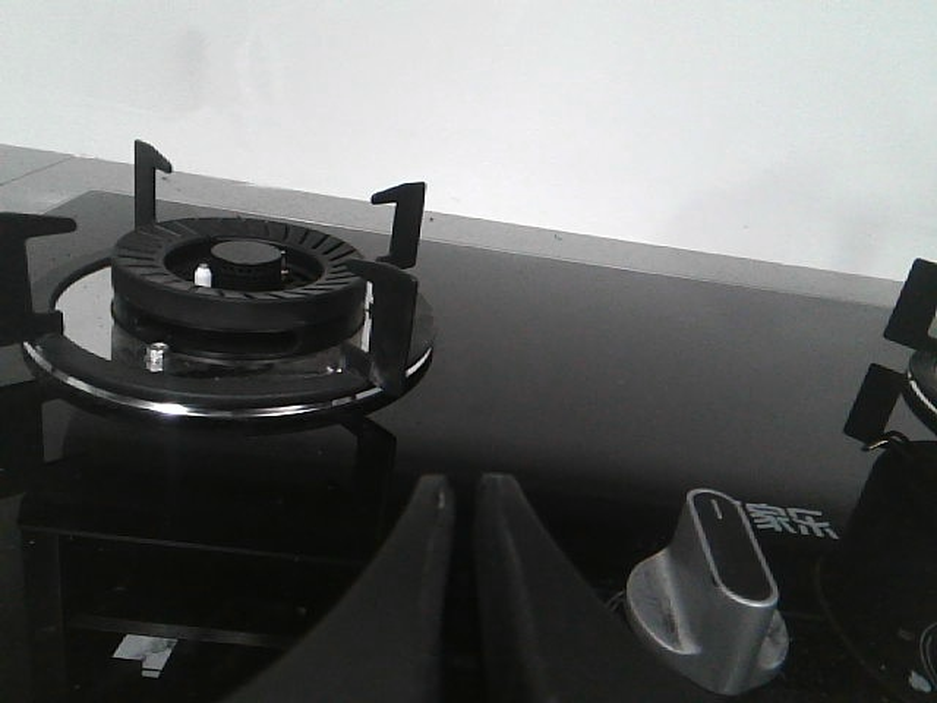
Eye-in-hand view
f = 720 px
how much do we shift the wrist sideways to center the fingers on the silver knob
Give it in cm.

right 5.7 centimeters

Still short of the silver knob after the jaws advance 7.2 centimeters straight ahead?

no

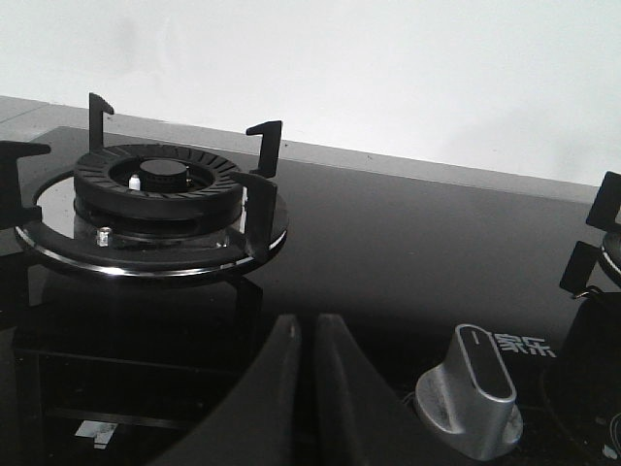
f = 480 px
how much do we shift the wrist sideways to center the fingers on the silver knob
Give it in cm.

right 5.8 centimeters

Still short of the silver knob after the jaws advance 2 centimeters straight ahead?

yes

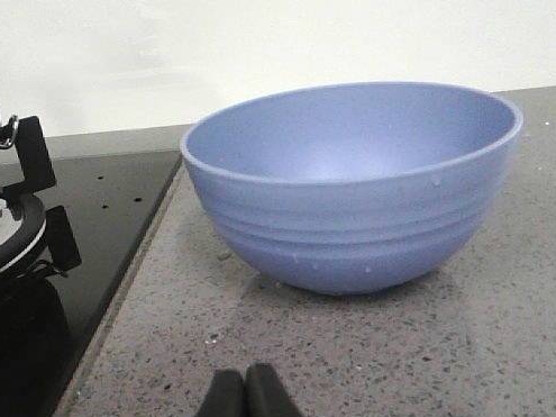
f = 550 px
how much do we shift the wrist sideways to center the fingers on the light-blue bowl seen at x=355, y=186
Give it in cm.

right 3.7 centimeters

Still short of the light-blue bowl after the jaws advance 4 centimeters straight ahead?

yes

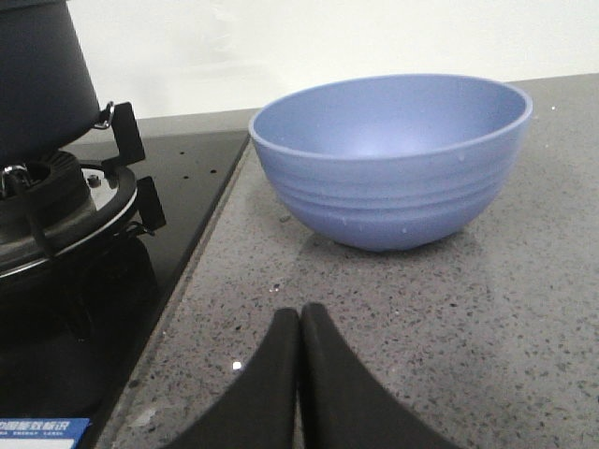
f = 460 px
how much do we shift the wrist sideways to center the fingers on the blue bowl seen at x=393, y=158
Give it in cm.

right 3.8 centimeters

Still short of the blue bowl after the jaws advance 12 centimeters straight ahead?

no

